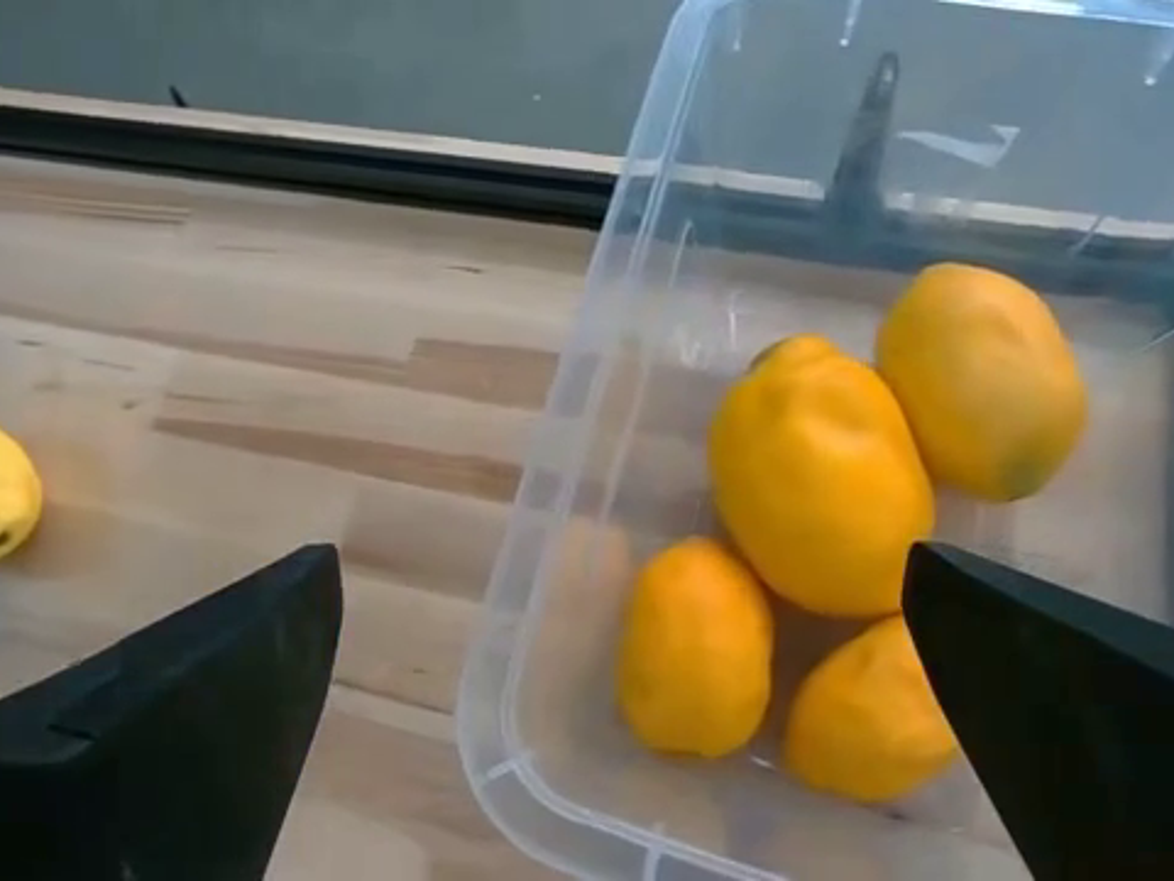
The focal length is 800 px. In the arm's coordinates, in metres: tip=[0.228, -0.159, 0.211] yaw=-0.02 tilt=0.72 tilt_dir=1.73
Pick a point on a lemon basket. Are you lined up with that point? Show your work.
Lemon basket: pixel (1074, 145)
Spot straight below the gripper: (673, 670)
Offset right in the image ≈ 0.131 m
Offset up in the image ≈ 0.150 m
Image right, in the arm's axes = (cos(yaw), sin(yaw)) = (cos(-0.02), sin(-0.02)) = (1.000, -0.020)
Image up, in the arm's axes = (-sin(yaw), cos(yaw)) = (0.020, 1.000)
Move = offset right · image right + offset up · image up = 0.131 · (1.000, -0.020) + 0.150 · (0.020, 1.000) = (0.134, 0.147) m
Goal = tip + move = (0.228, -0.159) + (0.134, 0.147) = (0.362, -0.012) m
Length of the move = √(0.134² + 0.147²) = 0.199 m
Lined up (within 0.02 m)? 0.199 ≥ 0.02, so no
